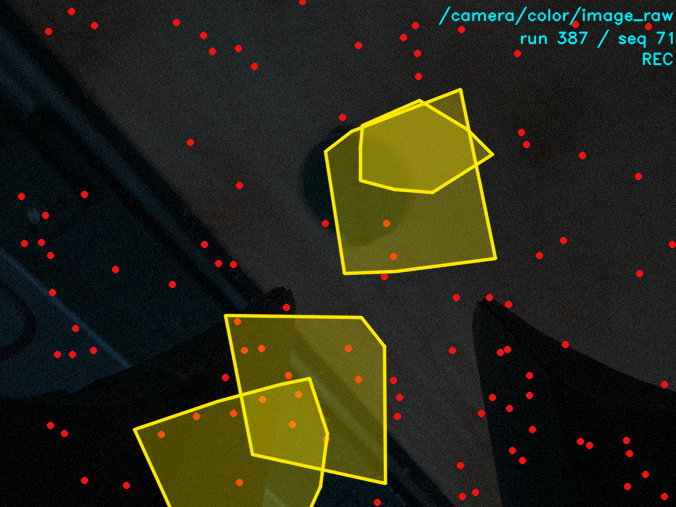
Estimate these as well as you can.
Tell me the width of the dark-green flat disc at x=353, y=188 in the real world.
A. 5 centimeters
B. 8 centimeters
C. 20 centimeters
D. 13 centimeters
A.
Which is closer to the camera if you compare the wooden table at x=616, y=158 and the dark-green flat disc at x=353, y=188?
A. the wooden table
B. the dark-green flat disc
A.
